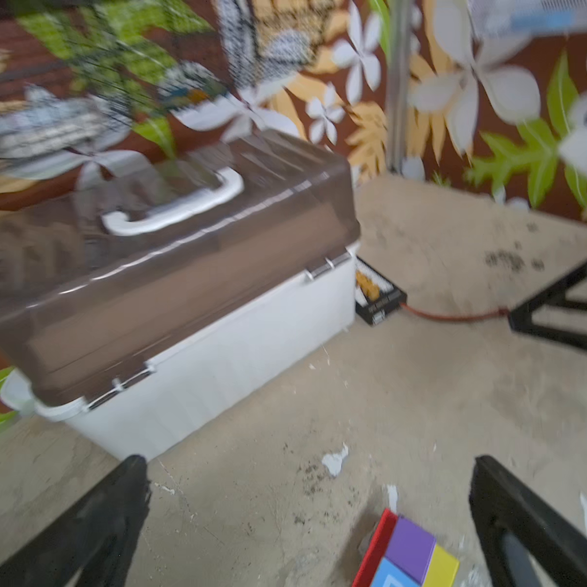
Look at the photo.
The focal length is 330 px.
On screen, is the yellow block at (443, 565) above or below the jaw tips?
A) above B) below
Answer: B)
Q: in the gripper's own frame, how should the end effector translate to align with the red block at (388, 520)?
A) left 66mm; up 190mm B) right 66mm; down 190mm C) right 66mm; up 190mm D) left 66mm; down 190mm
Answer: B)
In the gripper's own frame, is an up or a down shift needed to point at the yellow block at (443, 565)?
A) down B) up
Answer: A)
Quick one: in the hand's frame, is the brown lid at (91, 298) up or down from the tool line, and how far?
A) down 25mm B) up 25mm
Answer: A)
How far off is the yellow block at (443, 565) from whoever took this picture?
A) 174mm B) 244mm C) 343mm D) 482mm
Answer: B)
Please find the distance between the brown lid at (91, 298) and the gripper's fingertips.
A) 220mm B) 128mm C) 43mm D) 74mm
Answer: A)
